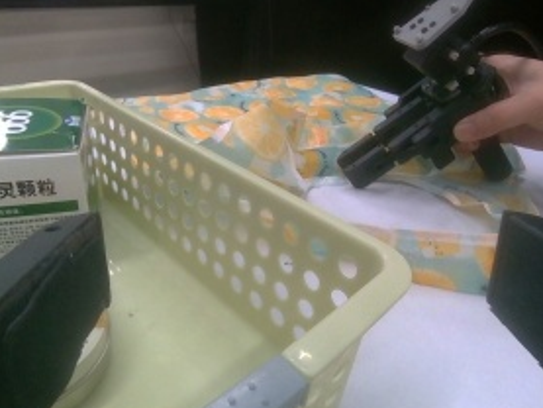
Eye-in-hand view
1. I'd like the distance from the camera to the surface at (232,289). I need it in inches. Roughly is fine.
9in
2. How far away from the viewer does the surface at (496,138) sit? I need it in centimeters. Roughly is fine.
37cm
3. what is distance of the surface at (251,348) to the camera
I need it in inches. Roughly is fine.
8in
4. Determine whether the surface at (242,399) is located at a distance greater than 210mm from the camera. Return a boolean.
false
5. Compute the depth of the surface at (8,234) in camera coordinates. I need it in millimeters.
227mm
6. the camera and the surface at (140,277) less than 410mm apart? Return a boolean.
true
